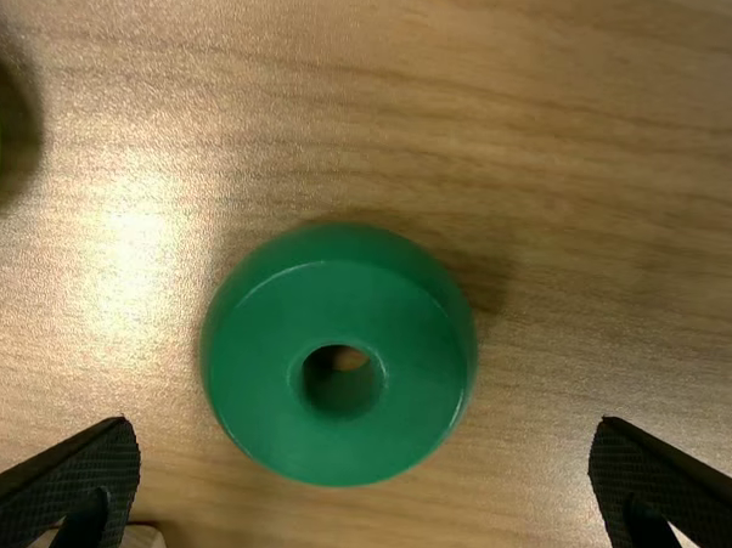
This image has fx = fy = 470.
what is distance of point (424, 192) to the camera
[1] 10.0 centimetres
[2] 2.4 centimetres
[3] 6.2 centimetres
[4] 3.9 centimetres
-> 1
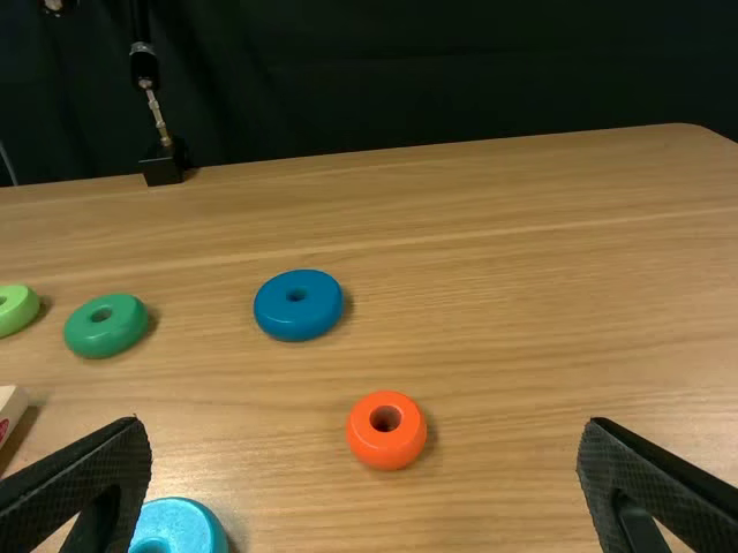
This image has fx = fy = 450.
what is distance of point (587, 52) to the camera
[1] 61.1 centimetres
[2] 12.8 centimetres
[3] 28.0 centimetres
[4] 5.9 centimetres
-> 1
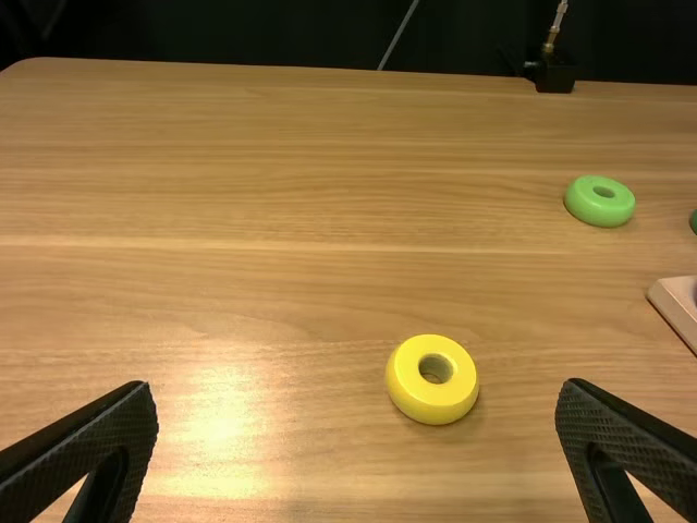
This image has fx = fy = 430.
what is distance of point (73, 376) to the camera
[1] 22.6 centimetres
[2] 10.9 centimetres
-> 1
